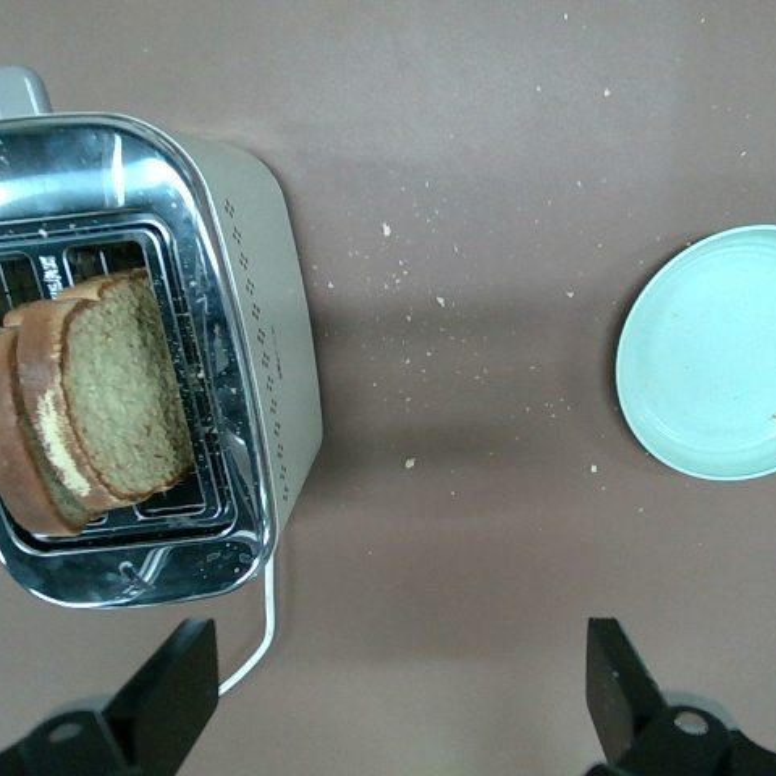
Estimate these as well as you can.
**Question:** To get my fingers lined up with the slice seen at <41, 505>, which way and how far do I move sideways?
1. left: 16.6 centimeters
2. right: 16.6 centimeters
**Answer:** 1.

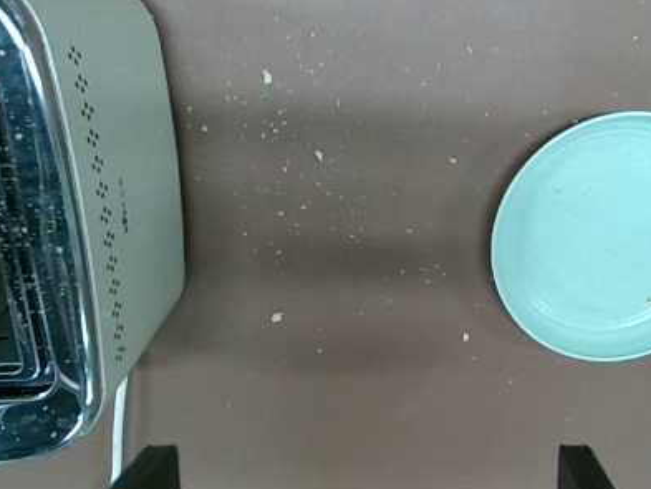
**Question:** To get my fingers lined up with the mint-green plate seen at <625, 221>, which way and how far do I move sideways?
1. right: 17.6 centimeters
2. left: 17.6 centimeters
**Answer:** 1.

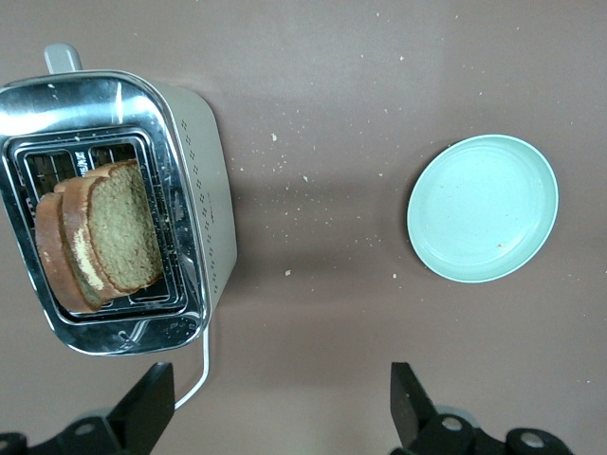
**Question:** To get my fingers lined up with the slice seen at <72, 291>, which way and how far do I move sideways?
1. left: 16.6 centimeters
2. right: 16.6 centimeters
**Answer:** 1.

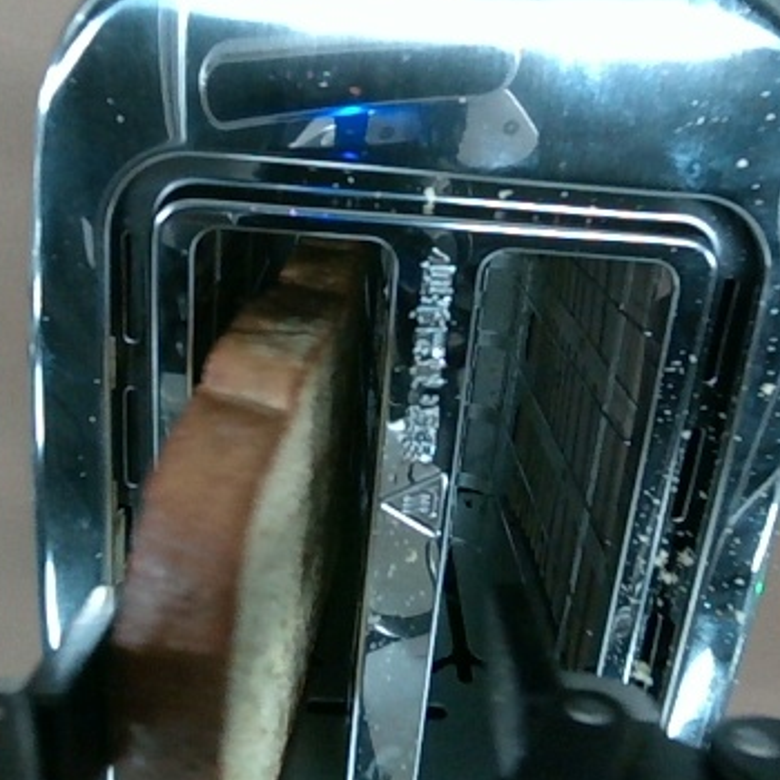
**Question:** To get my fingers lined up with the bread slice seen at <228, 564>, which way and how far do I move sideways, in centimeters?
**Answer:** left: 1.0 centimeters

